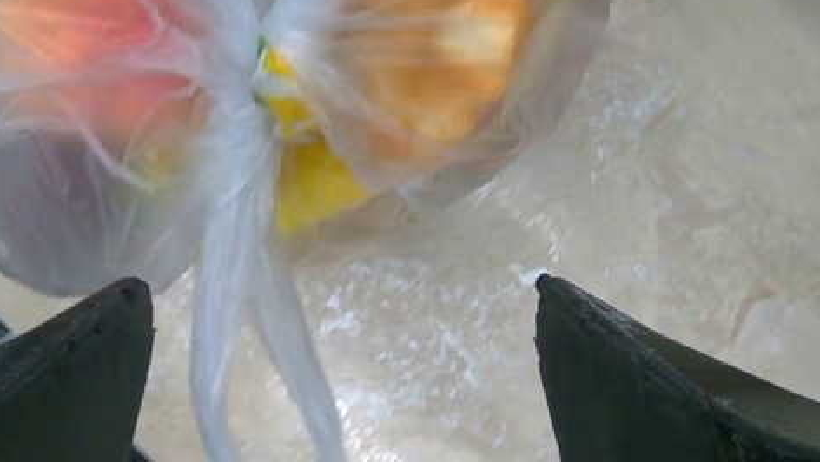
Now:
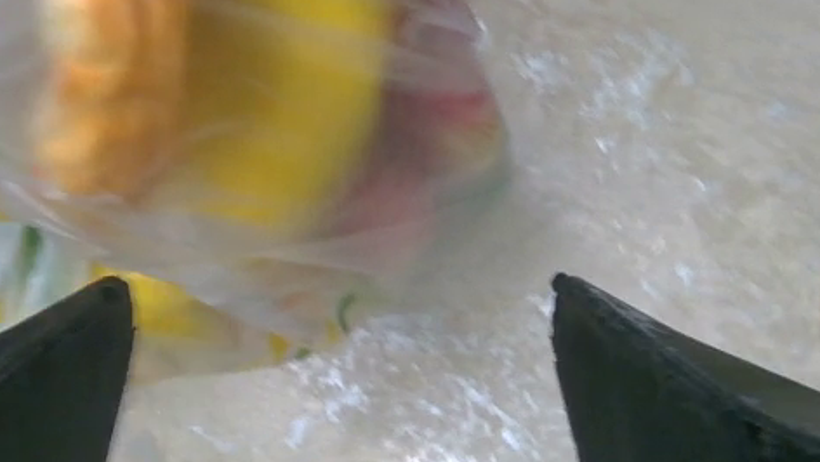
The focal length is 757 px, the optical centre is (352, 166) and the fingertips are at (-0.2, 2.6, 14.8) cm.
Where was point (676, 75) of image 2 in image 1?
[673, 108]
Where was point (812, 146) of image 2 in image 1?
[761, 189]
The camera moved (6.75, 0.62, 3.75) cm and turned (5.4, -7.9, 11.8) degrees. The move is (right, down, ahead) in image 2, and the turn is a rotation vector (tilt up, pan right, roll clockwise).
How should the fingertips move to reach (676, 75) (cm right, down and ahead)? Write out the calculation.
In image 1: (673, 108)
Lens distortion: small
Corrected for the turn = (673, 108) rotated by (-5.4, 7.9, -11.8) degrees = (788, 98)
Shift in x = 788 − 676 = 112 px
Pixels from centre = 788 − 352 = 436 px
Depth = (focal length × move right − pixels from centre × move ahead) ÷ shift = (757 × 6.75 − 436 × 3.75) ÷ 112 = (5109.75 − 1635) ÷ 112 = 3474.75 ÷ 112 = 31.0 cm
Right of the camera ≈ 13.4 cm
Down from the camera ≈ -3.8 cm
From the fingertips = (right, down, depth) − fingertips = (13.4, -3.8, 31.0) − (-0.2, 2.6, 14.8) = (13.6, -6.4, 16.2) cm
Between the fingers? no
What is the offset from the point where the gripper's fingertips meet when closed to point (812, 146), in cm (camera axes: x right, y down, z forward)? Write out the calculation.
In image 1: (761, 189)
Lens distortion: small
Corrected for the turn = (761, 189) rotated by (-5.4, 7.9, -11.8) degrees = (911, 162)
Shift in x = 911 − 812 = 99 px
Pixels from centre = 911 − 352 = 559 px
Depth = (focal length × move right − pixels from centre × move ahead) ÷ shift = (757 × 6.75 − 559 × 3.75) ÷ 99 = (5109.75 − 2096.25) ÷ 99 = 3013.5 ÷ 99 = 30.4 cm
Right of the camera ≈ 18.7 cm
Down from the camera ≈ -0.8 cm
From the fingertips = (right, down, depth) − fingertips = (18.7, -0.8, 30.4) − (-0.2, 2.6, 14.8) = (18.9, -3.4, 15.6) cm
Between the fingers? no
